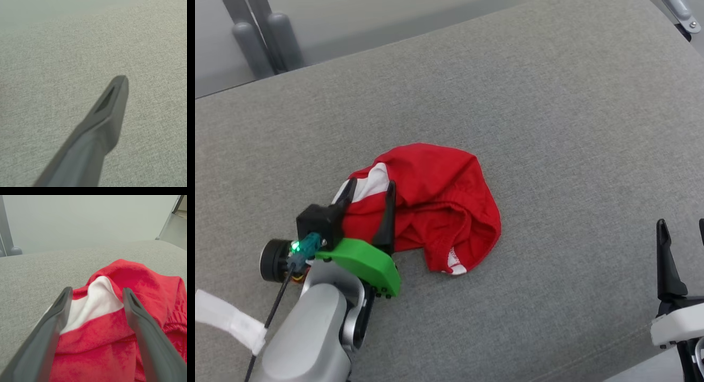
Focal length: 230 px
Find the distance between the spot at <50, 140> and the camera. [cm] Tell me briefly. I'd estimate 23.6 centimeters.
Depth to the spot at <175, 145>, please. [cm] Tell me briefly. 19.9 centimeters.
Need depth of the spot at <18, 74> from the camera. [cm] Tell me briefly. Roughly 32.0 centimeters from the viewpoint.
Given the spot at <142, 64> and the spot at <142, 5>, return the one closer to the camera. Tell me briefly. The spot at <142, 64> is the nearer one.
i need the depth for the spot at <116, 10>
[cm] Tell me briefly. That's 43.6 centimeters.
